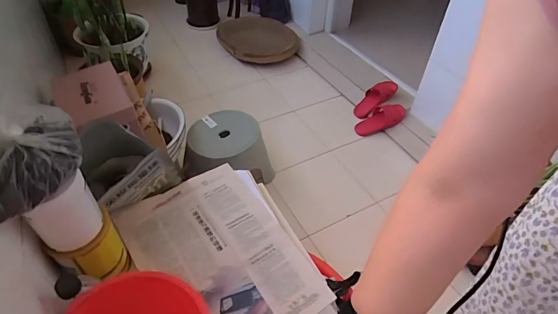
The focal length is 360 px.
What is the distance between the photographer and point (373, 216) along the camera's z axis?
4.293ft

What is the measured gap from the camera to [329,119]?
188.2 centimetres

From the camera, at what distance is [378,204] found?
1355 millimetres

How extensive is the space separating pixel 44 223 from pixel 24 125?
0.147 m

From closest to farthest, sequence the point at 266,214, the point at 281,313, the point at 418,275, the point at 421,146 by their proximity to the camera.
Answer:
the point at 418,275 < the point at 281,313 < the point at 266,214 < the point at 421,146

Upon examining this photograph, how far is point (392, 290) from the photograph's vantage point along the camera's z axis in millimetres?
358

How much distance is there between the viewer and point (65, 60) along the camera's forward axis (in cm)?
204.8

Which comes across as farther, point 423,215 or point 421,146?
point 421,146

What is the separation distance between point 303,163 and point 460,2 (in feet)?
2.839

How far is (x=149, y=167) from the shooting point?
0.731 meters

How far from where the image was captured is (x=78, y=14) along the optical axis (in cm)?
159.8

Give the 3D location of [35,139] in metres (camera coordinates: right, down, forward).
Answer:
(-0.316, -0.023, 0.465)

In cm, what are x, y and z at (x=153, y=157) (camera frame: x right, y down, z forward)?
(-24.0, 0.0, 69.3)

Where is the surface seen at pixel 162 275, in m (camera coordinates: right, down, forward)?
(-0.173, 0.176, 0.549)

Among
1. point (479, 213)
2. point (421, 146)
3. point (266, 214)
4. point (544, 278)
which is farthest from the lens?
point (421, 146)

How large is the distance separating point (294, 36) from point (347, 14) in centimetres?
49.5

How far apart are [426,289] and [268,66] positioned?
1791 mm

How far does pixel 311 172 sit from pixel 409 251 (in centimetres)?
114.9

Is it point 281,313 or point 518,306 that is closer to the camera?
point 518,306

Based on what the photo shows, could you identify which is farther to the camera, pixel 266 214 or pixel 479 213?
pixel 266 214

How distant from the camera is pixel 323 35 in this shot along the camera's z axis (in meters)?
2.355

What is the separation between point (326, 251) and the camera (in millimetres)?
1223

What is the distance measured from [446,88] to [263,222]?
4.015 feet
